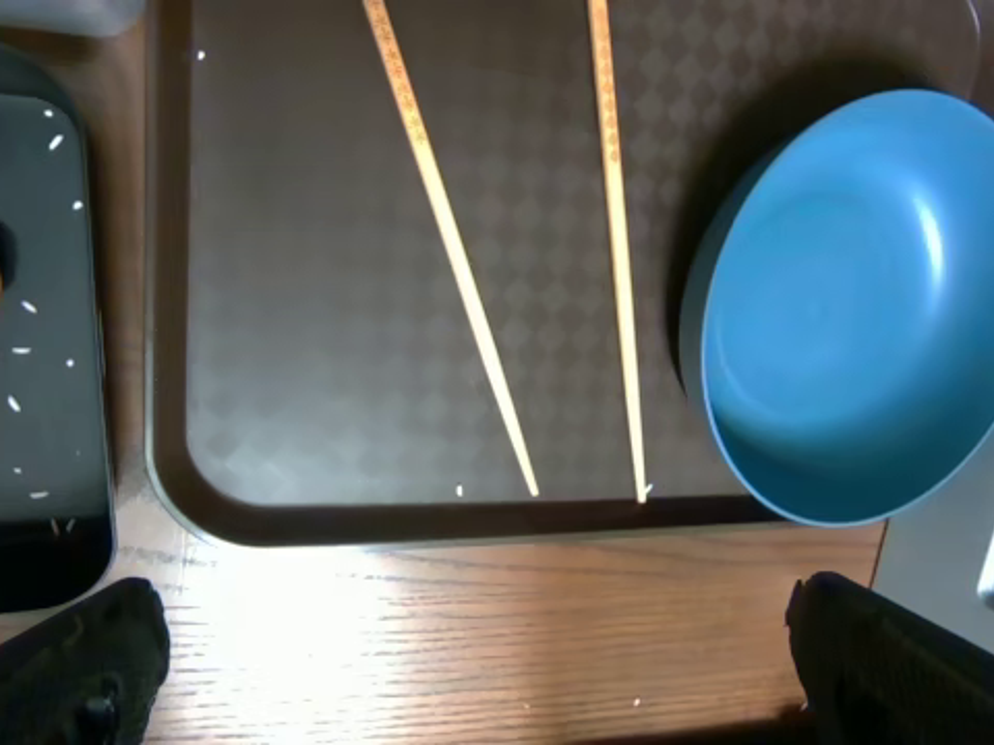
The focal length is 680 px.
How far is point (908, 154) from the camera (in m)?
0.32
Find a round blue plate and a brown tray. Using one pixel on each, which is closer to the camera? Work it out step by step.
Round blue plate: at (870, 321), depth ≈ 36.2 cm
Brown tray: at (324, 421), depth ≈ 28.7 cm
Depths: 28.7 < 36.2
Closer to the camera: brown tray
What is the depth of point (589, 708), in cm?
37.2
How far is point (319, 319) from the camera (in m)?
0.28
